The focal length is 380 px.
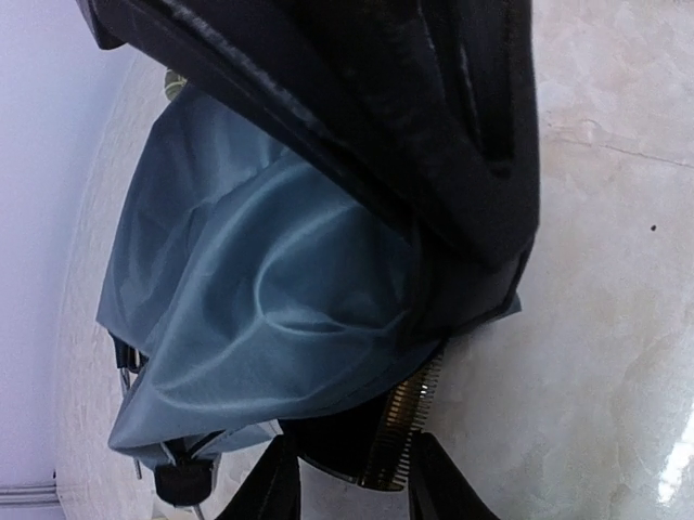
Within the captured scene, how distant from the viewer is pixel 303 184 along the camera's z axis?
0.080 metres

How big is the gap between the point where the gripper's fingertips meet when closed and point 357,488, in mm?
52

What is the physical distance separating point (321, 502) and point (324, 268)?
0.384 ft

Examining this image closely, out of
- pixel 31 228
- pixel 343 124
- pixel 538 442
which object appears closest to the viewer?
pixel 343 124

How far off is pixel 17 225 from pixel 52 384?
270mm

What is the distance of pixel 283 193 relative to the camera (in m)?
0.081

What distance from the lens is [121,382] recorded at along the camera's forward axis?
273mm

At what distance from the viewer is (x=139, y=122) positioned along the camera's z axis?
13.81 inches

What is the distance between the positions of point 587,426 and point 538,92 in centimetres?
10.9

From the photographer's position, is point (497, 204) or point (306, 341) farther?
point (306, 341)

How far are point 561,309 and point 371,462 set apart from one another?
0.070 metres

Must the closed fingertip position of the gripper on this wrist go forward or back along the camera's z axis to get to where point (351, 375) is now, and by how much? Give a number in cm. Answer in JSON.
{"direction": "back", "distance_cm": 1.8}

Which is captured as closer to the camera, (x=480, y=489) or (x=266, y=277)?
(x=266, y=277)

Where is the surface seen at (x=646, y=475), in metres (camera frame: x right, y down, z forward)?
(0.086, 0.061, 0.074)

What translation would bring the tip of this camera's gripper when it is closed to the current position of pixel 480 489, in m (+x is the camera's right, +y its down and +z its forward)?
(0.042, 0.023, 0.009)

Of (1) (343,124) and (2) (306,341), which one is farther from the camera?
(2) (306,341)

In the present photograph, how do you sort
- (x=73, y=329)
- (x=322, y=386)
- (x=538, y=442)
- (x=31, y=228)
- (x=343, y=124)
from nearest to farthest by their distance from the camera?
(x=343, y=124)
(x=322, y=386)
(x=538, y=442)
(x=73, y=329)
(x=31, y=228)

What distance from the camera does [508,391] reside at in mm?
106

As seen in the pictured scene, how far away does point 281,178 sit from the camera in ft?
0.265

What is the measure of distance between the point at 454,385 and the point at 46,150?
59.9 cm

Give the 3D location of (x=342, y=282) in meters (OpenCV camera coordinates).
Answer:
(-0.001, 0.004, 0.076)

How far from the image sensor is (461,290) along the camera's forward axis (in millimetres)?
63

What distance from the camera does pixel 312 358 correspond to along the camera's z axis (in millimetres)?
77

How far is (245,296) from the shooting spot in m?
0.083

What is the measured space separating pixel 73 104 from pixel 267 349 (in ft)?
1.906

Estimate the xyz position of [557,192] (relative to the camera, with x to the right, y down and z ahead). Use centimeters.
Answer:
(6.5, -2.1, 10.6)

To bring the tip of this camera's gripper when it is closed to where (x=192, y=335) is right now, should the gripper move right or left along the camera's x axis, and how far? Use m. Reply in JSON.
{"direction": "left", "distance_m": 0.036}
